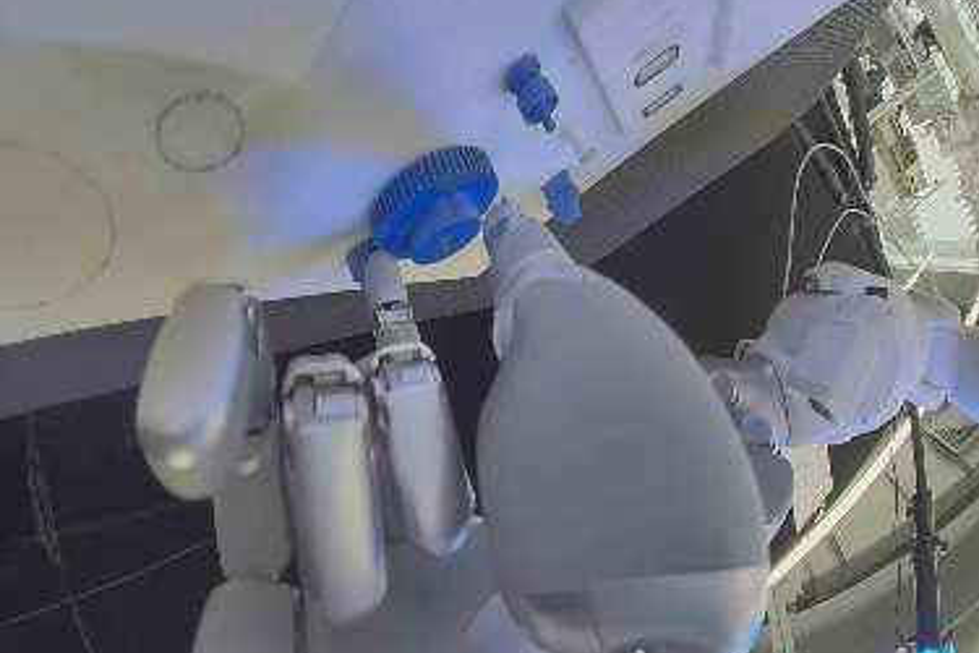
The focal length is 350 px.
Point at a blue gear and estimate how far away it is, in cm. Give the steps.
Location: (434, 202)
Opposite edges: (375, 236), (494, 177)
Apparent size = sqrt((494 - 375)^2 + (236 - 177)^2) = 133 px
Actual size ≈ 5.4 cm
Distance from the camera = focal length * actual size / apparent size = 350 * 5.4 / 133 = 14.2 cm
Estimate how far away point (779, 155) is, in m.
0.51
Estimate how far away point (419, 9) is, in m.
0.07
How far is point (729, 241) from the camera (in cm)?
59.9
